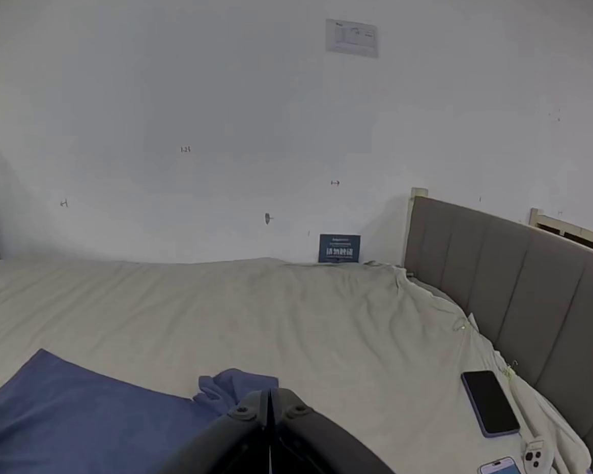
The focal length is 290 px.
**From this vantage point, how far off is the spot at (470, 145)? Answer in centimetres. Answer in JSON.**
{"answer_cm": 118.1}

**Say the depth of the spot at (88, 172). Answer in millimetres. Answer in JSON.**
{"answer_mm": 1060}

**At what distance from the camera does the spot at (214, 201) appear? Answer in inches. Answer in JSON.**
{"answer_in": 45.3}

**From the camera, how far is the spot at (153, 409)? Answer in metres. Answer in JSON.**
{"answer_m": 0.377}

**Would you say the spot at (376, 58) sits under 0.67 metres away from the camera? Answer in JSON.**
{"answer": false}

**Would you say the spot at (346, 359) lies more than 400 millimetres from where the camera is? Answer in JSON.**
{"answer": true}

